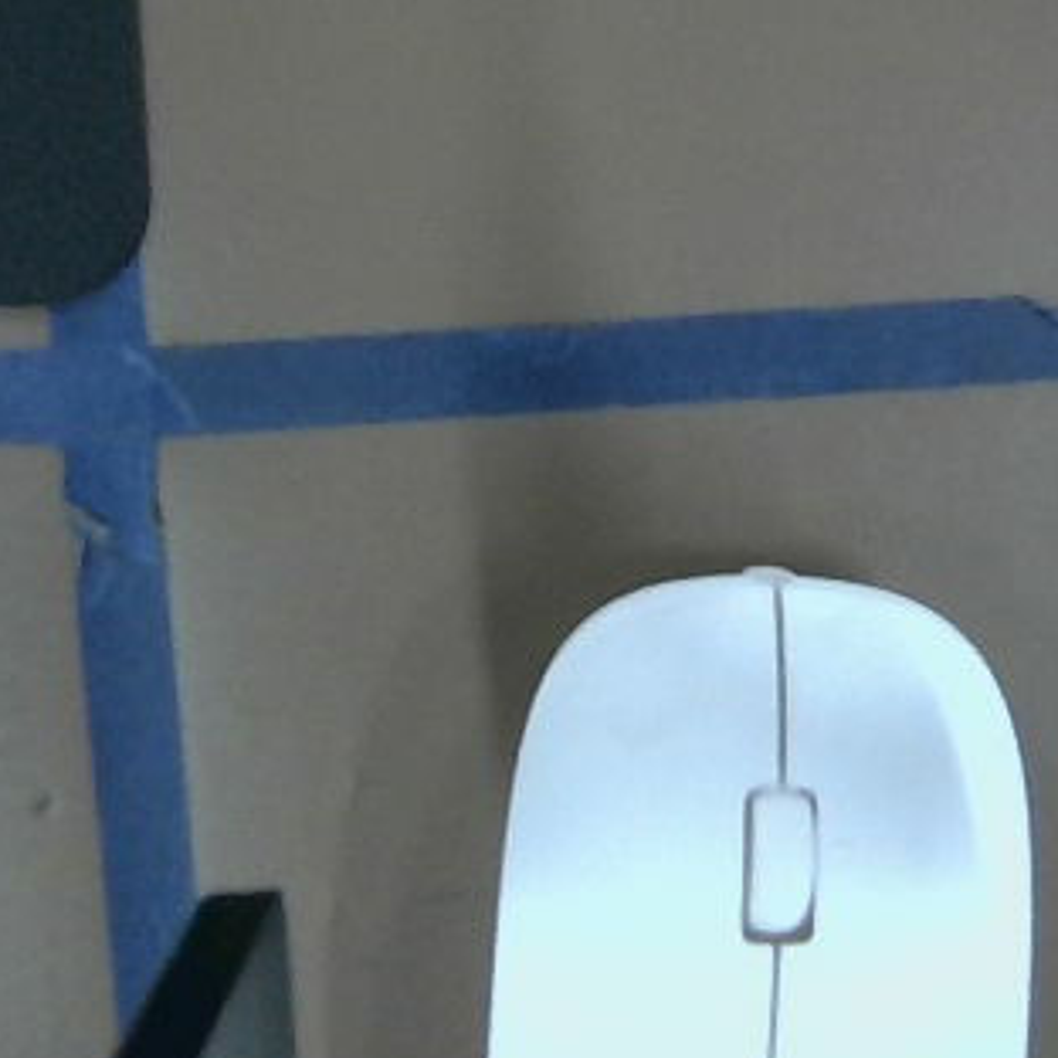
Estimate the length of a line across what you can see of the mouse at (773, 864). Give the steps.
Real size ≈ 5.6 cm
Endpoints: (503, 864), (1029, 864)
Apparent size = 1029 - 503 = 526 px
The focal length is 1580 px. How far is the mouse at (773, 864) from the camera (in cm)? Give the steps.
Depth = focal length * real size / apparent size = 1580 * 5.6 / 526 = 16.8 cm
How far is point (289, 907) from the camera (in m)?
0.18
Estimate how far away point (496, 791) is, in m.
0.18
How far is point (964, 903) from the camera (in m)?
0.17
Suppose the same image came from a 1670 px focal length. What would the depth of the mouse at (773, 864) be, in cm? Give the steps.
Depth = focal length * real size / apparent size = 1670 * 5.6 / 526 = 17.8 cm
